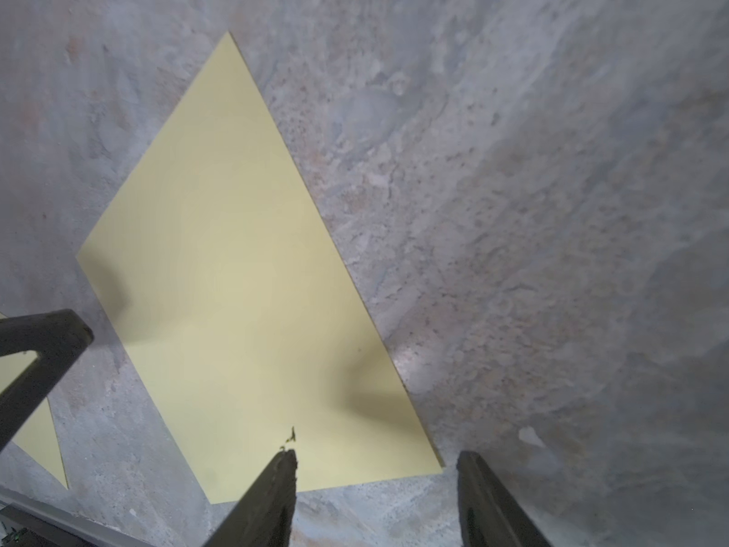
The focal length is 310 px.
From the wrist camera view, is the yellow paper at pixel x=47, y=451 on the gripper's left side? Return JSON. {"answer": true}
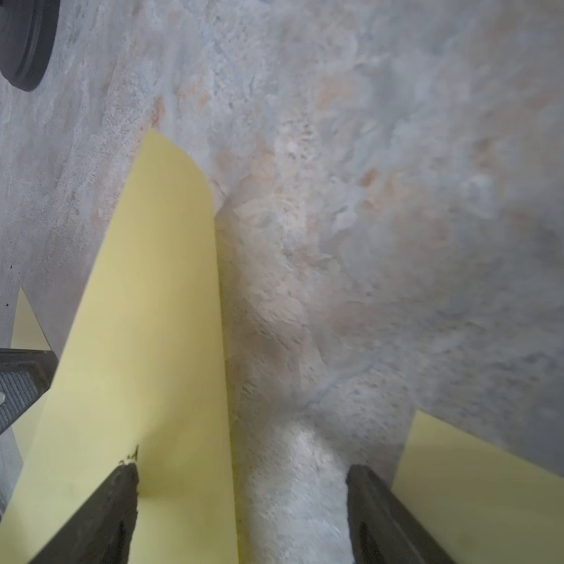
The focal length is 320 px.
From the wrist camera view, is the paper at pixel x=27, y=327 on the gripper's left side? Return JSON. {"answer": true}
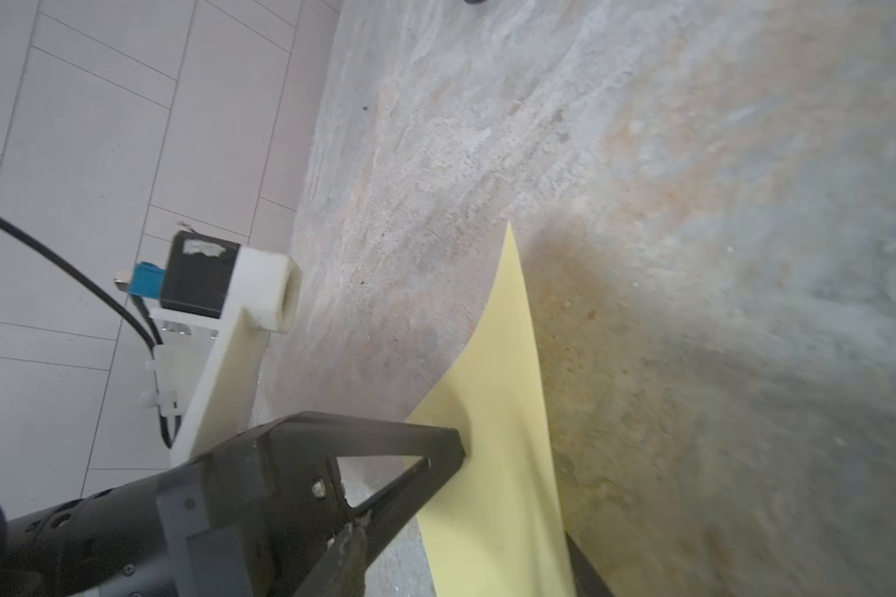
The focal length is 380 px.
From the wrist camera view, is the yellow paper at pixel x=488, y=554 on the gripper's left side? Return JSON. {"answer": false}
